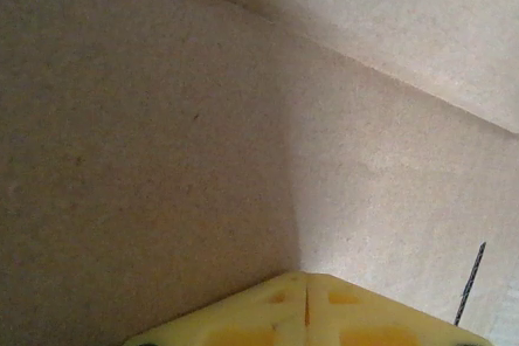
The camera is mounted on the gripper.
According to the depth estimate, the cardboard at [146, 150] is 6 cm from the camera.
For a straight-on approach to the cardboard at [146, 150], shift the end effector 2 cm to the left and 4 cm up.
